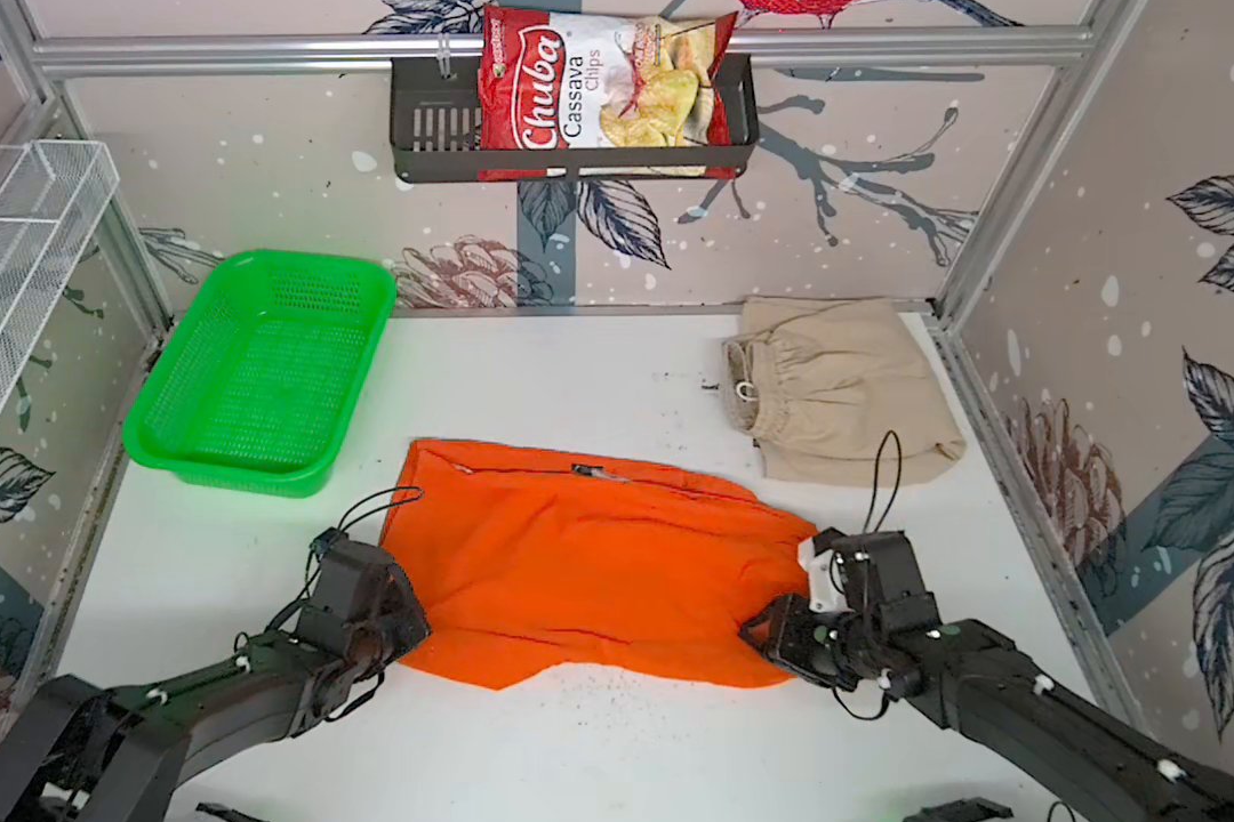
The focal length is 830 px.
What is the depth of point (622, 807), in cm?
80.9
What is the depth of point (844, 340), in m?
1.167
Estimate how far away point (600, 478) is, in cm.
102.7
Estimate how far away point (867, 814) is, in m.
0.810
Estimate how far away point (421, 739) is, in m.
0.859
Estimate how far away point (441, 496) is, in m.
1.024
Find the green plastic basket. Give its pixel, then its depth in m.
(262, 386), 1.150 m
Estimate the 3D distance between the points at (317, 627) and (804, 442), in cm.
65.2
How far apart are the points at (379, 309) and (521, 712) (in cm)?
54.0
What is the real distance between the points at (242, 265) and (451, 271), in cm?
29.7
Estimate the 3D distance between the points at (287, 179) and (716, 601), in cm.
76.9
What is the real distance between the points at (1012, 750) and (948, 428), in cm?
57.1
